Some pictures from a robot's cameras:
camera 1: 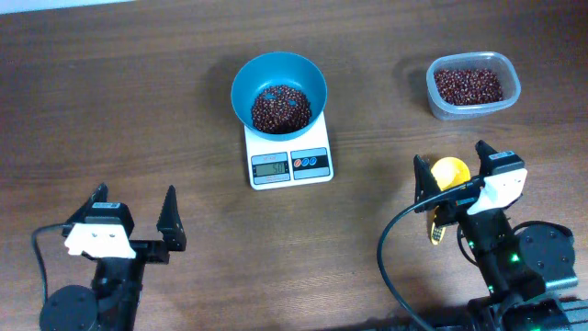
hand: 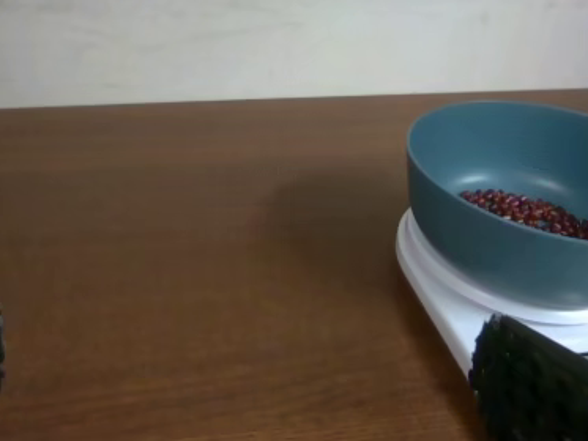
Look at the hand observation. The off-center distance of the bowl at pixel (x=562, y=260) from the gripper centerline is 15.6 cm right.
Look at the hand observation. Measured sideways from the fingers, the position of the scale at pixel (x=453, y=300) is 12.7 cm right.
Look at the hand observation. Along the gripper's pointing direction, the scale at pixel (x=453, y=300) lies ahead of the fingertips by 17.3 cm.
